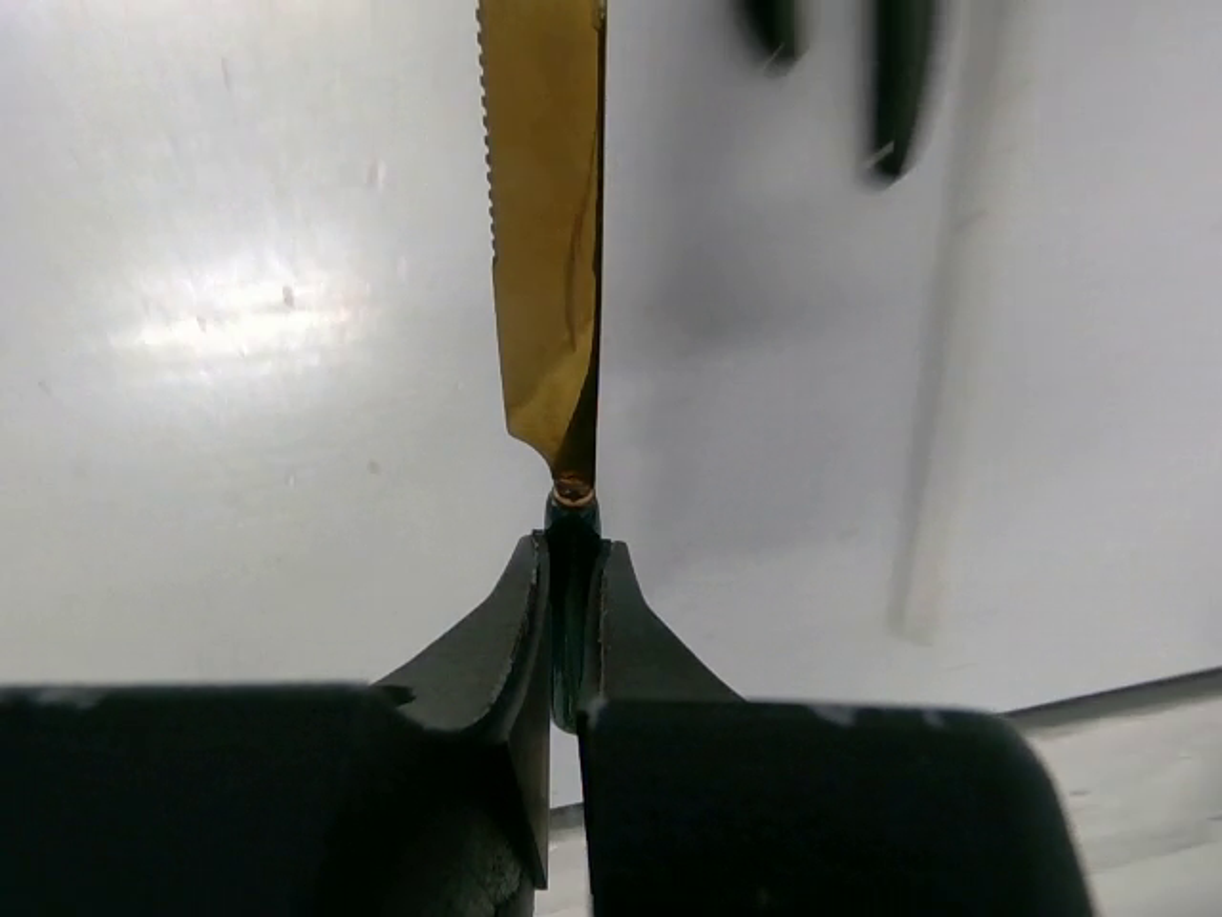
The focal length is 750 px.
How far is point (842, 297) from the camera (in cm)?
19.2
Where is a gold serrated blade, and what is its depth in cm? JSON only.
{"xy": [541, 46], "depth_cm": 8.6}
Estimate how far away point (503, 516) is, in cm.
21.4
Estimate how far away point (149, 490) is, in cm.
19.6
